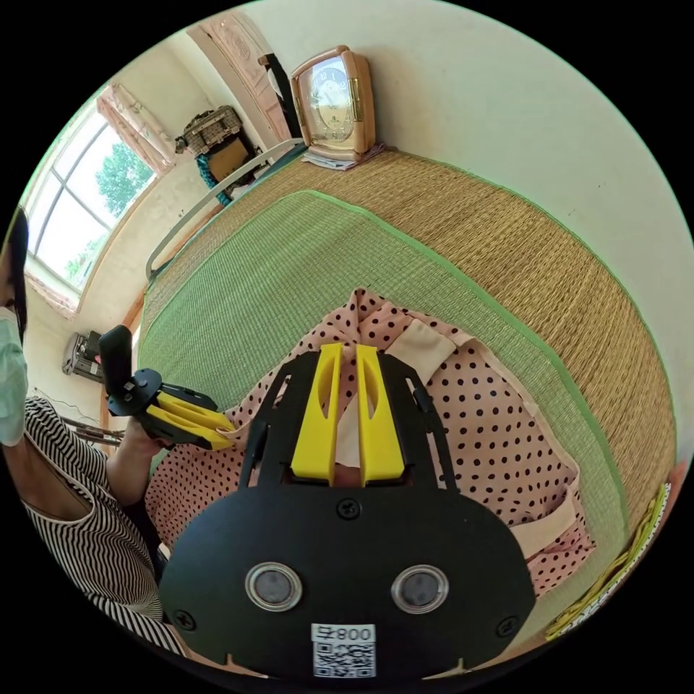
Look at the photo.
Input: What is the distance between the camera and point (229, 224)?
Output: 0.497 m
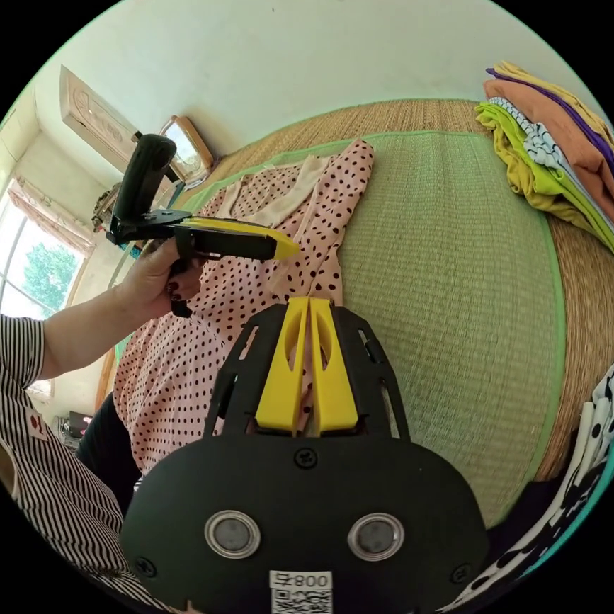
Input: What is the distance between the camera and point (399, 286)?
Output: 0.165 m
